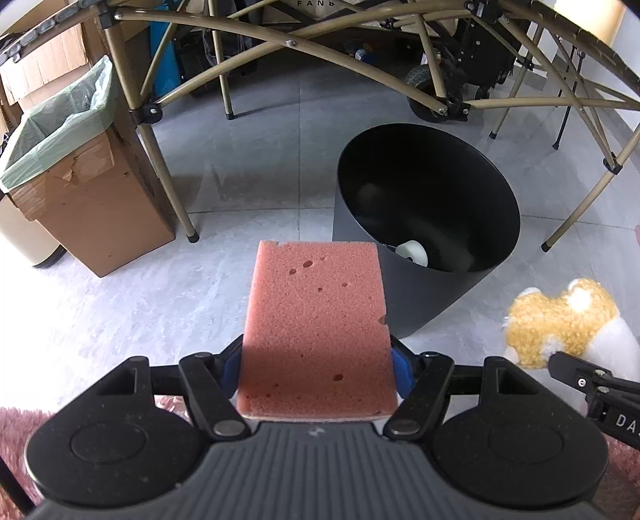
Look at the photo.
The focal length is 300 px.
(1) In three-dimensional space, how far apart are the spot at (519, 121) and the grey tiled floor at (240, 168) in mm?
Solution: 1052
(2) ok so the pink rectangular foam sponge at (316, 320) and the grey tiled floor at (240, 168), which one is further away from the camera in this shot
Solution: grey tiled floor
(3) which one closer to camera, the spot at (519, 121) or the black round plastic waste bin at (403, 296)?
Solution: black round plastic waste bin at (403, 296)
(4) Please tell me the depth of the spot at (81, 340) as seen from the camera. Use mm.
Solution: 458
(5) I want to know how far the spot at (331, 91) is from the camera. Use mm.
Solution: 846
